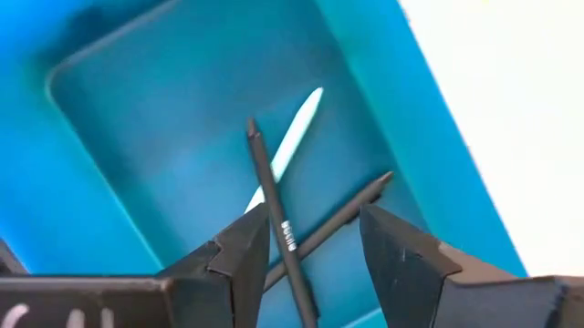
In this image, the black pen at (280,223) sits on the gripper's left.
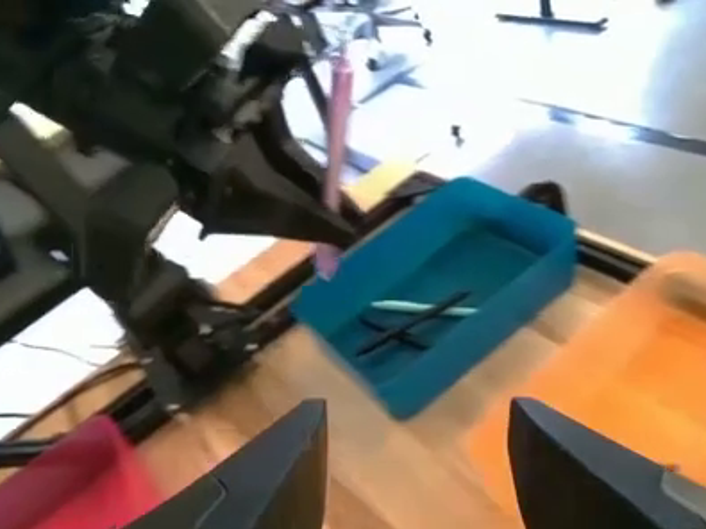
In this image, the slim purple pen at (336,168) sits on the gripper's left.
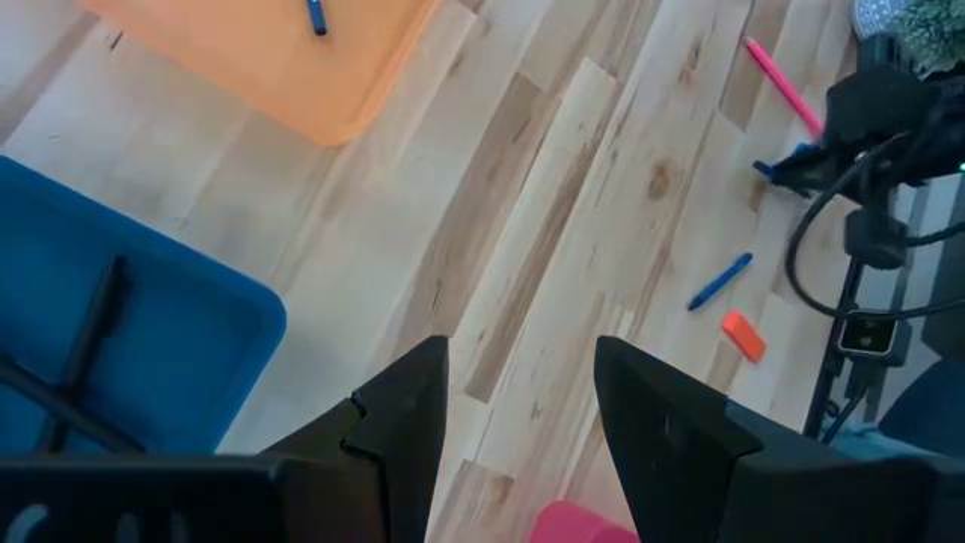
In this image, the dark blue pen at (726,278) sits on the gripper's right.
